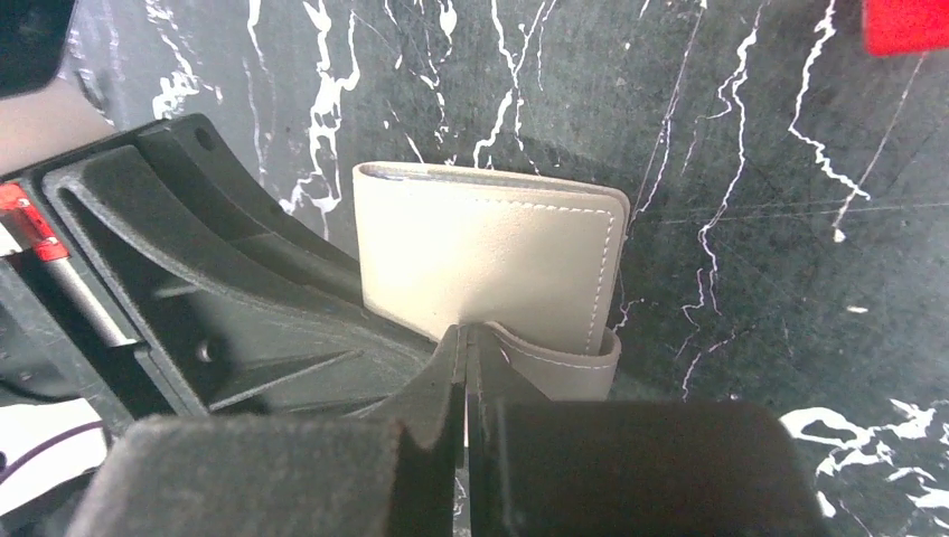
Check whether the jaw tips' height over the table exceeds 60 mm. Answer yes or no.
No.
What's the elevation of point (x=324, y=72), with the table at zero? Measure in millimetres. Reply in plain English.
It's 0 mm up.
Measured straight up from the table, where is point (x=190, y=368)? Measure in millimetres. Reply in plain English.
Its height is 80 mm.
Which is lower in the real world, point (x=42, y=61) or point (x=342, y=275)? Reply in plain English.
It's point (x=342, y=275).
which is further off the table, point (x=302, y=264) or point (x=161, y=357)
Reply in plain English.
It's point (x=161, y=357).
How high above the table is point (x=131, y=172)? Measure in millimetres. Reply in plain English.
Its height is 75 mm.
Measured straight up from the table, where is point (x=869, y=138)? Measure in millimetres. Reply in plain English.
Its height is 0 mm.
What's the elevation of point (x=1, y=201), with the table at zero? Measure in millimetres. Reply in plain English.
It's 100 mm up.
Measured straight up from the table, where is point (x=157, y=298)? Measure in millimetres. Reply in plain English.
It's 81 mm up.
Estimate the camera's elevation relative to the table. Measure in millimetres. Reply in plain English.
The camera is at 124 mm.
